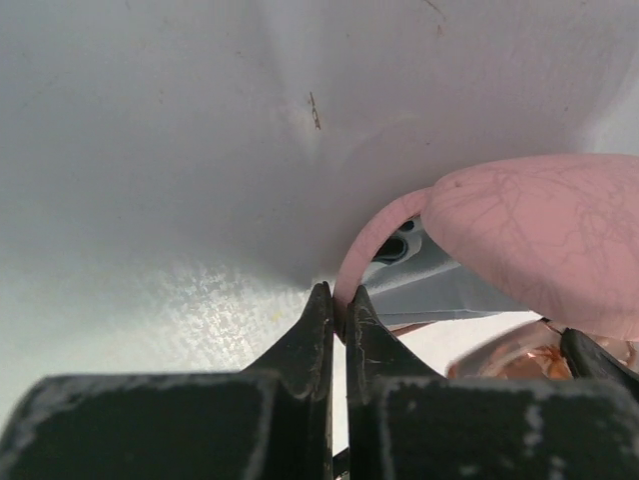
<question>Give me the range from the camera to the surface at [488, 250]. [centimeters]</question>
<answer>about 8.8 cm</answer>
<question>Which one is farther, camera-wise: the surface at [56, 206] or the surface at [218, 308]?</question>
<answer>the surface at [218, 308]</answer>
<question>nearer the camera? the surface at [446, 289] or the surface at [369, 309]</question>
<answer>the surface at [369, 309]</answer>
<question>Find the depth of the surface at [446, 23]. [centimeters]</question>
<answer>about 11.1 cm</answer>
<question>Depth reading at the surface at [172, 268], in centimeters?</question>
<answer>about 11.7 cm</answer>
